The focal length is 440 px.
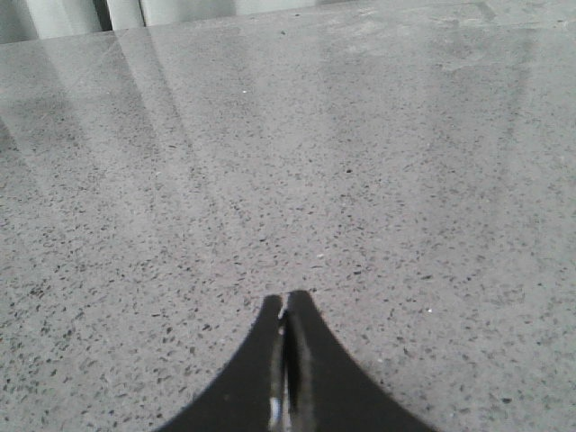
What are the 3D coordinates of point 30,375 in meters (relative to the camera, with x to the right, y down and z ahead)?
(-0.095, 0.063, 0.166)

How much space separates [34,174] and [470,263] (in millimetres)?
270

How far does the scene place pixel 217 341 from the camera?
16.9 cm

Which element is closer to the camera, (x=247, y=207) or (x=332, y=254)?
(x=332, y=254)

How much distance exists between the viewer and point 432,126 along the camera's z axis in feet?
0.946

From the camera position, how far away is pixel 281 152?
0.928 ft

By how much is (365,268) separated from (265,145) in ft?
0.430

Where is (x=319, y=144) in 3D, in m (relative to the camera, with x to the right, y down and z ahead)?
(0.023, -0.039, 0.286)

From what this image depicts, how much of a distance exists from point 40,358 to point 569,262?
0.699 feet

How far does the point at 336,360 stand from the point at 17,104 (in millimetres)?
432

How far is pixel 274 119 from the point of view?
32.4 cm

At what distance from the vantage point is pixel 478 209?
216mm

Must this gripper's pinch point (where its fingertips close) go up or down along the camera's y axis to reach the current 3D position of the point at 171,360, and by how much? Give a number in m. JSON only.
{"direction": "down", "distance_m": 0.025}

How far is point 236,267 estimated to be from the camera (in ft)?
0.659

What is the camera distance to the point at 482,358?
5.97 inches

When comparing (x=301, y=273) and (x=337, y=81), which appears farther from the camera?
(x=337, y=81)

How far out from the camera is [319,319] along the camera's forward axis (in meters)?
0.097

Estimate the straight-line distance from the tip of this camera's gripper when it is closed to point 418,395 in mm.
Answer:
56

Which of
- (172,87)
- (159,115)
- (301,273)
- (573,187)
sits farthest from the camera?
(172,87)

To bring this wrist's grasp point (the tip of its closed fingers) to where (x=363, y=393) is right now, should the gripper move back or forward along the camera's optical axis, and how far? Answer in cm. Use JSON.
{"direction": "back", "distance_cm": 4.7}

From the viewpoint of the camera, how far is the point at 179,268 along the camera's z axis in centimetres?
20.5

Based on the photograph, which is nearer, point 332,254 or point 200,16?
point 332,254

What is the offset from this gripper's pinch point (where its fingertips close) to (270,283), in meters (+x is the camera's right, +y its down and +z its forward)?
(-0.009, 0.001, 0.074)

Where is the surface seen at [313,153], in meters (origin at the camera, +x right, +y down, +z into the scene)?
(0.018, -0.033, 0.277)

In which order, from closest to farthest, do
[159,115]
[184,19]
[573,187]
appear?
[573,187] → [159,115] → [184,19]

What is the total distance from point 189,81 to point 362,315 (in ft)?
1.015
